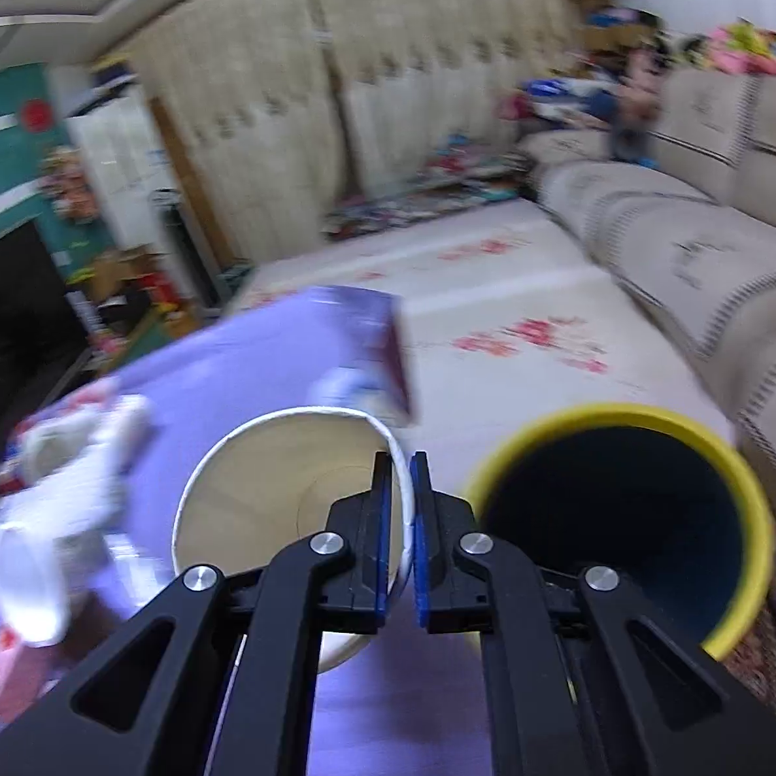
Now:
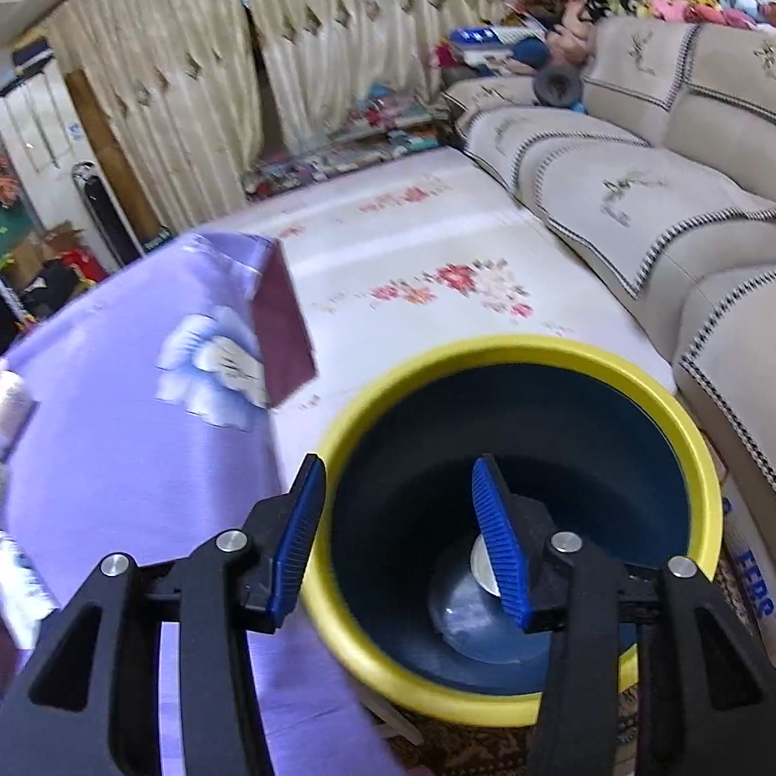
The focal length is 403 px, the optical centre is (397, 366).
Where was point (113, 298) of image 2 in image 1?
[241, 338]
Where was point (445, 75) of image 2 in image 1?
[519, 126]
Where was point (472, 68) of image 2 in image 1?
[545, 120]
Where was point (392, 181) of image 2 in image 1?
[471, 231]
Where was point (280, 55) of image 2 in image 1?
[359, 99]
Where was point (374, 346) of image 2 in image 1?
[457, 395]
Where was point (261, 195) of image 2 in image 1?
[340, 236]
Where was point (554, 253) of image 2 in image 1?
[627, 312]
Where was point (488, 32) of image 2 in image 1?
[561, 85]
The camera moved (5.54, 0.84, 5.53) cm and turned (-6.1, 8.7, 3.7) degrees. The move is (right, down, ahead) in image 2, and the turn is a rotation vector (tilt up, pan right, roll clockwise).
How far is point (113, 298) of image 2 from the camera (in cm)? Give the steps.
In image 1: (241, 338)
Lens distortion: too large to triangulate
Depth ≈ 34.8 cm
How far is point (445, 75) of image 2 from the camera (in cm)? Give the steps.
In image 1: (519, 126)
Lens distortion: too large to triangulate
Depth ≈ 180.1 cm
